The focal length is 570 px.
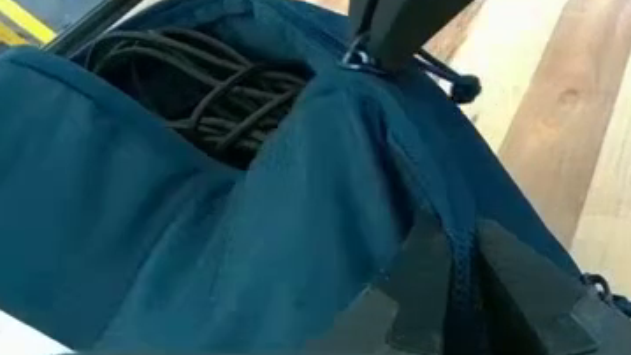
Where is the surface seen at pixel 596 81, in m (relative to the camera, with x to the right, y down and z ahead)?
(0.144, -0.049, 0.273)

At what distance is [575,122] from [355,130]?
0.16 metres

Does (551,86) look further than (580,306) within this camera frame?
Yes

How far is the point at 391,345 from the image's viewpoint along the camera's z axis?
0.201ft

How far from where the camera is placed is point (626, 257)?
0.651ft

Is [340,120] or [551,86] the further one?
[551,86]

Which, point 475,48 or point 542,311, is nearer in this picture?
point 542,311

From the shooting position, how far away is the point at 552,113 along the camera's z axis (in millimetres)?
270

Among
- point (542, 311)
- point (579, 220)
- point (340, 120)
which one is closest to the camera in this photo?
point (542, 311)

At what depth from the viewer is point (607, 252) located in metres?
0.20

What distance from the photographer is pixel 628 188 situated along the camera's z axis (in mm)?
219

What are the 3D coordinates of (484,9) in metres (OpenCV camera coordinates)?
(0.114, -0.113, 0.368)

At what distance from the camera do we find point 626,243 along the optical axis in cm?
20.3

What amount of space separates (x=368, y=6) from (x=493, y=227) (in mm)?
87

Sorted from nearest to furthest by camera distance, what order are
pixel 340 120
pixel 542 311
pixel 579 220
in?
1. pixel 542 311
2. pixel 340 120
3. pixel 579 220

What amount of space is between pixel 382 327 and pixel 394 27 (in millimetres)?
108

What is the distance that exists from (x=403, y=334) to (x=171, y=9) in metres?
0.22

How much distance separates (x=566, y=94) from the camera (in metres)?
0.28

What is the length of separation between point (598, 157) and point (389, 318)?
0.683 ft

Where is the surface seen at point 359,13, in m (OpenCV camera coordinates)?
(0.013, -0.047, 0.162)

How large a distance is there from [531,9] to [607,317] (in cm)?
32.4

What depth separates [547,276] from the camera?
0.08m

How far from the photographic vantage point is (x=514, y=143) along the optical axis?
0.27 meters
